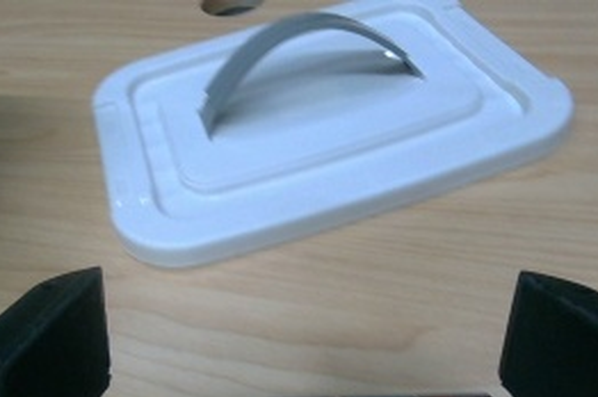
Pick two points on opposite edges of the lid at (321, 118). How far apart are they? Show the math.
Actual span ≈ 23.5 cm
Opposite edges: (106, 180), (523, 61)
Span in pixels = √((523 − 106)² + (180 − 61)²) = 434 px
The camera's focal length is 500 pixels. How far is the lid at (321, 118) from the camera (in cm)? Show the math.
Distance = focal length × actual span ÷ span in pixels = 500 × 23.5 ÷ 434 = 27.1 cm
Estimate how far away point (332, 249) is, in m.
0.224
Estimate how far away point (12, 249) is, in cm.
24.8
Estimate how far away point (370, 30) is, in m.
0.258
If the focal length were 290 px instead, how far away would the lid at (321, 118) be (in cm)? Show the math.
Distance = focal length × actual span ÷ span in pixels = 290 × 23.5 ÷ 434 = 15.7 cm
